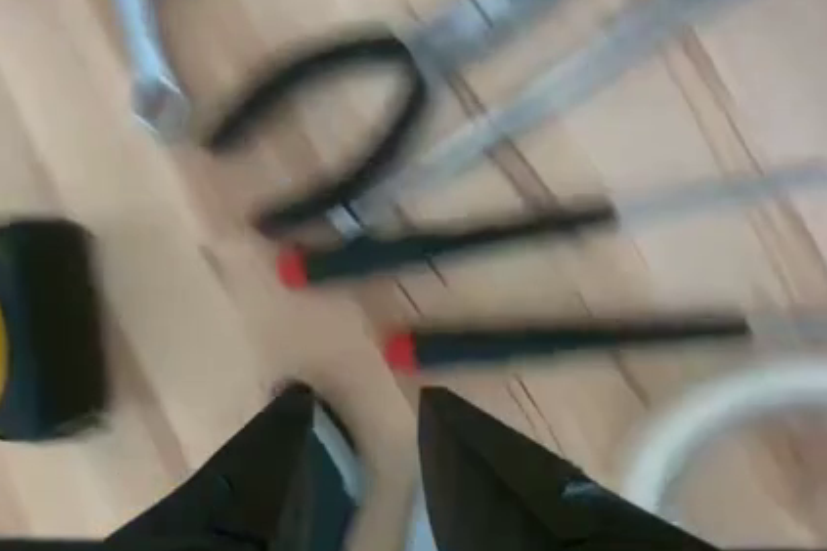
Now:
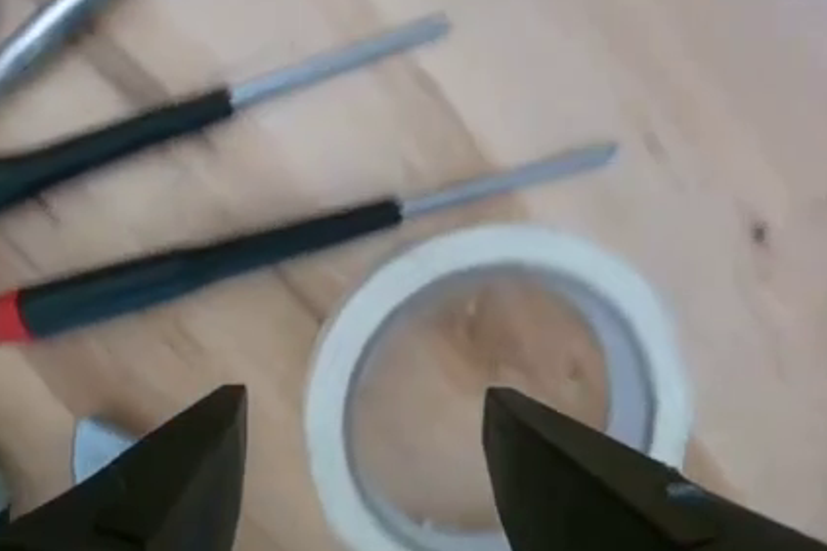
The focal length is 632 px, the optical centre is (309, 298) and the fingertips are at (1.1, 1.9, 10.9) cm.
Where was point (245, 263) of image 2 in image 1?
[590, 344]
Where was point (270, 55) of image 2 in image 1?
[653, 179]
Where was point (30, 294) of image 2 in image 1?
[421, 337]
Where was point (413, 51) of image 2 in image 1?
[791, 195]
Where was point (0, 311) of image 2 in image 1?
[395, 344]
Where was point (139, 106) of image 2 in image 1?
[530, 206]
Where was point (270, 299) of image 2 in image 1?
[606, 379]
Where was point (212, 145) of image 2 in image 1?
[584, 247]
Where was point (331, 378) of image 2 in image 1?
[650, 460]
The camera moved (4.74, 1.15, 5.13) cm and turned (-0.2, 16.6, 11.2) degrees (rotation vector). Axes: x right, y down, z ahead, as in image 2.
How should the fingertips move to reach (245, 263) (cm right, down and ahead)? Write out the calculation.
In image 1: (590, 344)
Lens distortion: small
With the camera's turn undone = (590, 344) rotated by (0.2, -16.6, -11.2) degrees = (395, 304)
Parallax in x = 395 - 245 = 150 px
Pixels from centre = 395 - 309 = 86 px
Depth = (focal length * move right - pixels from centre * move ahead) / parallax = (632 * 4.74 - 86 * 5.13) / 150 = (2995.68 - 441.18) / 150 = 2554.5 / 150 = 17.0 cm
Right of the camera = (x - centre x) * depth / focal length = (245 - 309) * 17.0 / 632 = -1.7 cm
Down from the camera = (y - centre y) * depth / focal length = (263 - 298) * 17.0 / 632 = -0.9 cm
Offset = (right, down, depth) - fingertips = (-1.7, -0.9, 17.0) - (1.1, 1.9, 10.9) = (-2.8, -2.8, 6.1) cm
Between the fingers? no
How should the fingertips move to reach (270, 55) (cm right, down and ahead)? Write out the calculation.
In image 1: (653, 179)
Lens distortion: small
With the camera's turn undone = (653, 179) rotated by (0.2, -16.6, -11.2) degrees = (418, 147)
Parallax in x = 418 - 270 = 148 px
Pixels from centre = 418 - 309 = 109 px
Depth = (focal length * move right - pixels from centre * move ahead) / parallax = (632 * 4.74 - 109 * 5.13) / 148 = (2995.68 - 559.17) / 148 = 2436.51 / 148 = 16.5 cm
Right of the camera = (x - centre x) * depth / focal length = (270 - 309) * 16.5 / 632 = -1.0 cm
Down from the camera = (y - centre y) * depth / focal length = (55 - 298) * 16.5 / 632 = -6.3 cm
Offset = (right, down, depth) - fingertips = (-1.0, -6.3, 16.5) - (1.1, 1.9, 10.9) = (-2.1, -8.2, 5.6) cm
Between the fingers? no
